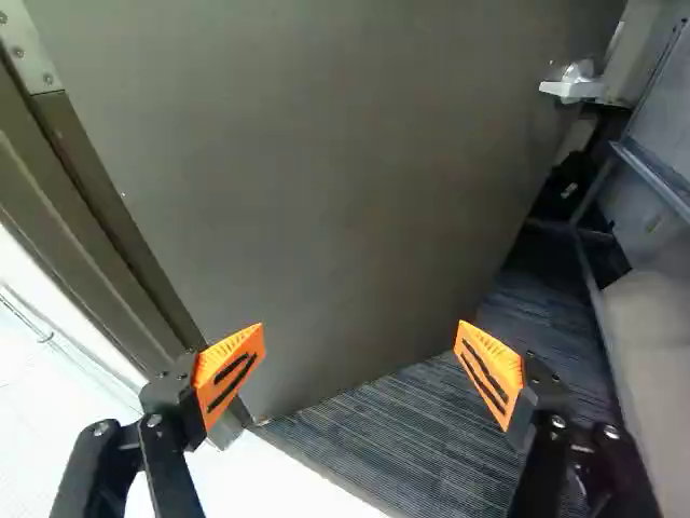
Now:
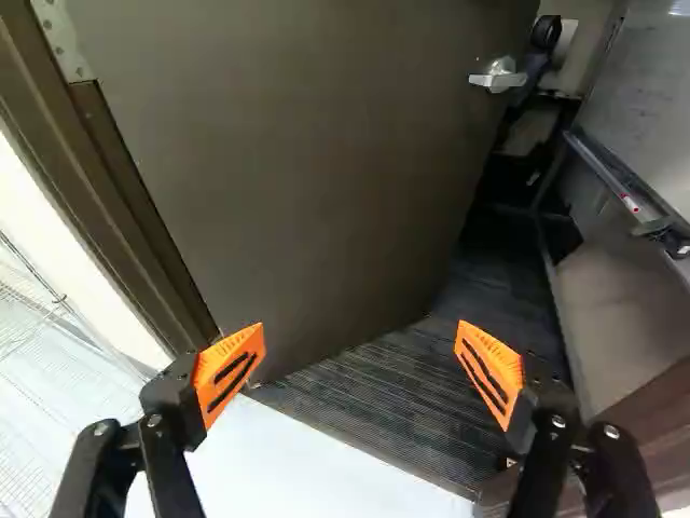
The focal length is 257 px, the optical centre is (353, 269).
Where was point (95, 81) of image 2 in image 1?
[63, 90]
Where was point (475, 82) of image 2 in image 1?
[548, 90]
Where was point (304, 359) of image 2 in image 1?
[318, 394]
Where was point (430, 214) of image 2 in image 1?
[472, 242]
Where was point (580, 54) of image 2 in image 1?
[624, 58]
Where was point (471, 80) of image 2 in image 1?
[543, 88]
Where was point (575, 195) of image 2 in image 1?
[619, 212]
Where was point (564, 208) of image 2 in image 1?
[606, 225]
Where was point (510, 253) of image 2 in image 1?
[547, 274]
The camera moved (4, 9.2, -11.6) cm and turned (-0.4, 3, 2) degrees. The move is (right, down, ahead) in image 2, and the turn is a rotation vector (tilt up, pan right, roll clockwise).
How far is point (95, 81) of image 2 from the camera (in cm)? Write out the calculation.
Match in image 1: (63, 90)
Lens distortion: too large to triangulate
Depth by eye ≈ 38.0 cm
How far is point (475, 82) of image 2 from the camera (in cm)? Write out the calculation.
Match in image 1: (548, 90)
Lens distortion: small
Without the rotation = (548, 90) rotated by (0.4, -3, -2) degrees = (522, 88)
Parallax in x = 522 - 475 = 47 px
Pixels from centre = 522 - 353 = 169 px
Depth = (focal length × move right - pixels from centre × move ahead) / parallax = (257 × 4 - 169 × (-11.6)) / 47 = (1028 - (-1960.4)) / 47 = 2988.4 / 47 = 63.6 cm
